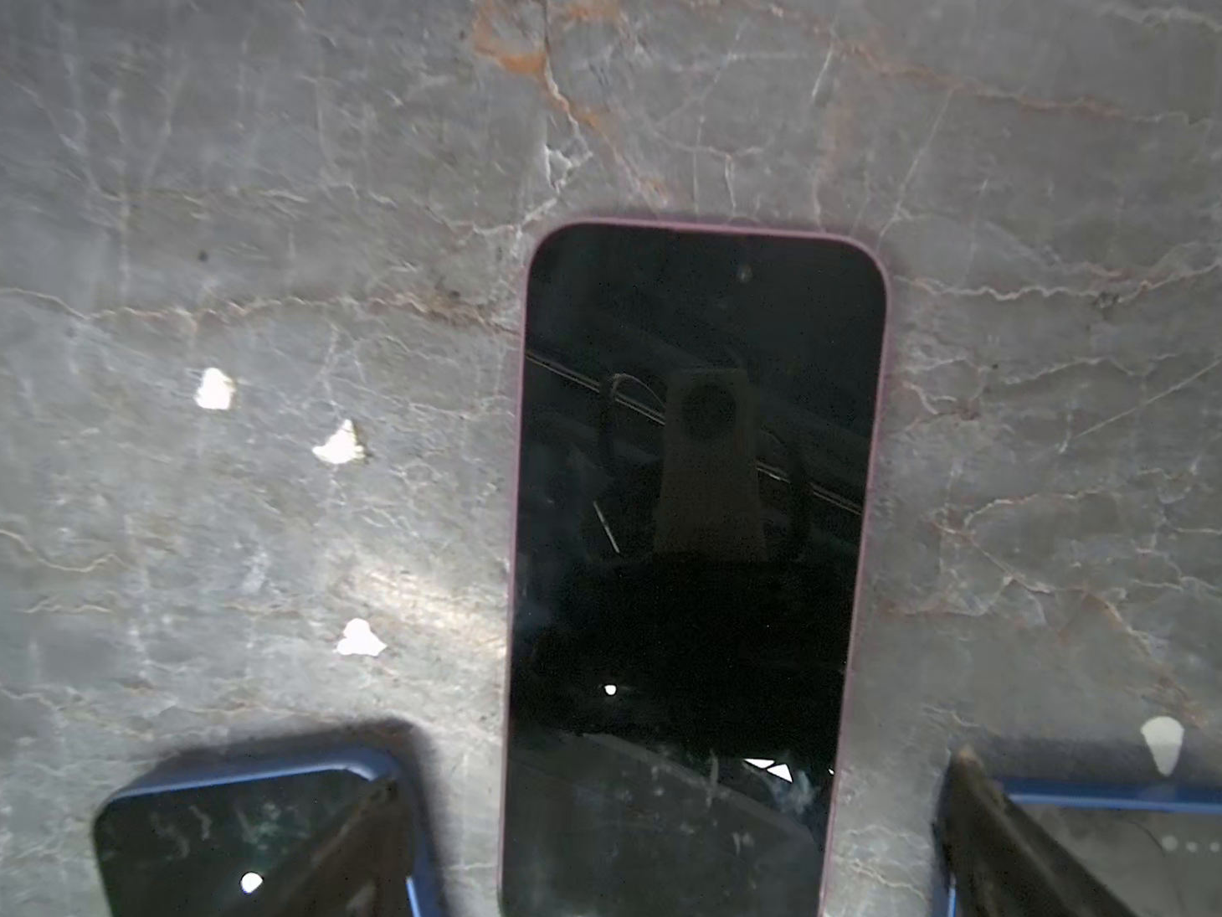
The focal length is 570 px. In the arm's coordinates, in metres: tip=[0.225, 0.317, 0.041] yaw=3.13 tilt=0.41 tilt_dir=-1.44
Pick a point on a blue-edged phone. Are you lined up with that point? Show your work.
Blue-edged phone: pixel (1197, 852)
Going straight down, the gripper lands at: (676, 714)
Error right in the picture ≈ 0.107 m
Error up in the picture ≈ -0.023 m
Picture right, in the arm's axes = (cos(yaw), sin(yaw)) = (cos(3.13), sin(3.13)) = (-1.000, 0.012)
Picture up, in the arm's axes = (-sin(yaw), cos(yaw)) = (-0.012, -1.000)
Move = error right · picture right + error up · picture up = 0.107 · (-1.000, 0.012) + (-0.023) · (-0.012, -1.000) = (-0.107, 0.024) m
Target = tip + move = (0.225, 0.317) + (-0.107, 0.024) = (0.118, 0.341) m
Distance to move = √((-0.107)² + 0.024²) = 0.110 m
Lined up (within 0.02 m)? 0.110 ≥ 0.02, so no
